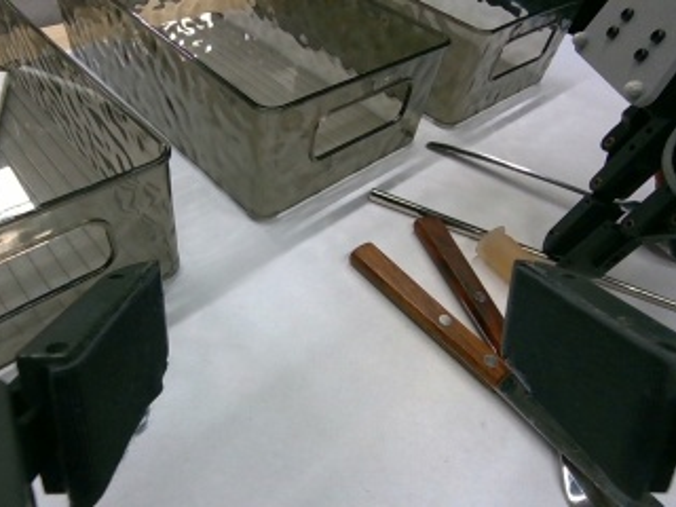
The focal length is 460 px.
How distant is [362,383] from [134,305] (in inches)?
5.94

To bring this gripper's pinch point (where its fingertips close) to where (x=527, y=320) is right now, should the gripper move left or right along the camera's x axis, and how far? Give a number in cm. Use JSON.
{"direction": "right", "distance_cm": 3.7}

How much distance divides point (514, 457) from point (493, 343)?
0.169 feet

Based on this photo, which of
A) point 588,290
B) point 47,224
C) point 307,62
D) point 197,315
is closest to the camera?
point 588,290

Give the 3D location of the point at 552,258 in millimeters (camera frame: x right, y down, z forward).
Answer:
(125, 3, 280)

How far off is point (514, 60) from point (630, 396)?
0.36 meters

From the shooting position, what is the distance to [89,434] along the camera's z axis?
64mm

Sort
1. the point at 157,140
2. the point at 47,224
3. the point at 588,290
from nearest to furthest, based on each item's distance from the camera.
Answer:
the point at 588,290
the point at 47,224
the point at 157,140

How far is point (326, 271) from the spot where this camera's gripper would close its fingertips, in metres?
0.14

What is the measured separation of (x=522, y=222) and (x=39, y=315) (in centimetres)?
27.7

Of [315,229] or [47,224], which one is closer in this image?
[47,224]

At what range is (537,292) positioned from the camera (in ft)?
0.30

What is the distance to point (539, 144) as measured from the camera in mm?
372

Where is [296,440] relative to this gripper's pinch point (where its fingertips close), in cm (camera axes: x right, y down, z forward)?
(-1.7, 7.1, 7.7)

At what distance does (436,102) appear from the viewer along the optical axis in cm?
36.1

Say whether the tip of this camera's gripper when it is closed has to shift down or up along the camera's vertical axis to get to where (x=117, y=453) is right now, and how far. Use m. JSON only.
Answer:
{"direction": "down", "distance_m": 0.025}

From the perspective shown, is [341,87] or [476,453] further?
[341,87]

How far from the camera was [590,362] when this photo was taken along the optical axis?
7.9cm

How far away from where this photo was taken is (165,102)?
27.9cm

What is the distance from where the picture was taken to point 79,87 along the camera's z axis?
225 millimetres

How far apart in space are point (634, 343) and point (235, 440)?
15.7 cm

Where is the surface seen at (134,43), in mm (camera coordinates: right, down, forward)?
(-126, -130, 273)

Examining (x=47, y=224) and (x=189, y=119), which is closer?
(x=47, y=224)

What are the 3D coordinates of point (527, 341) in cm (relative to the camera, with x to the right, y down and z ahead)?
(3.7, 1.7, 9.4)

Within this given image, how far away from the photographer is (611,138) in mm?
255

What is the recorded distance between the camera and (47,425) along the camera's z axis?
0.205 ft

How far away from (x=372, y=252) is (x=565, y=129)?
9.37 inches
